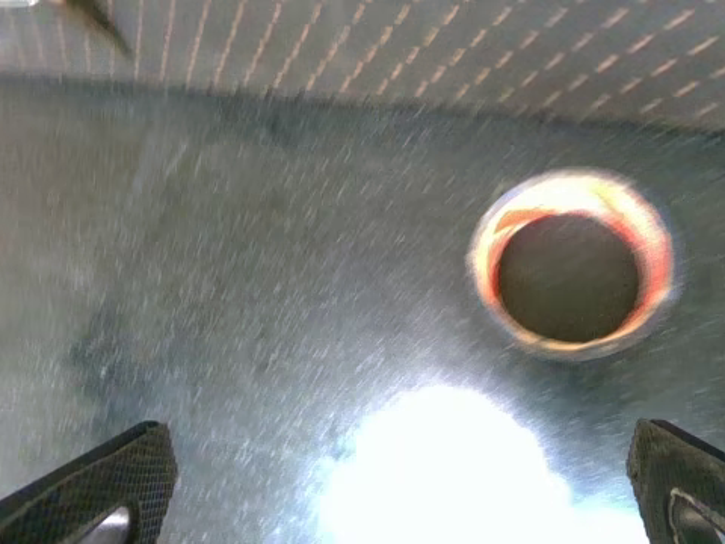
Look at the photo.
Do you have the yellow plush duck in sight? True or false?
false
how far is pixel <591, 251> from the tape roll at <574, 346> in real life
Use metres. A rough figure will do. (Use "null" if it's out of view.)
0.05
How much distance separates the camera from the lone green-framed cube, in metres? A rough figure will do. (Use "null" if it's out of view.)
null
